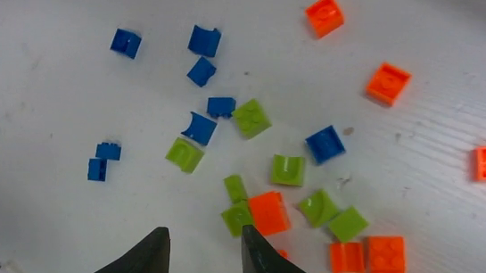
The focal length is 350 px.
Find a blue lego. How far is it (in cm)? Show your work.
Position in the image: (325, 145)
Endpoints: (312, 152), (338, 138)
Size in the image = sqrt((338 - 312)^2 + (152 - 138)^2) = 30 px
Actual size: about 1.5 cm
Distance from the camera = focal length * actual size / size in the image = 350 * 1.5 / 30 = 17.5 cm
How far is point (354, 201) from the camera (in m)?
0.19
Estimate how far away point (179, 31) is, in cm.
23.5
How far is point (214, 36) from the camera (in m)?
0.22
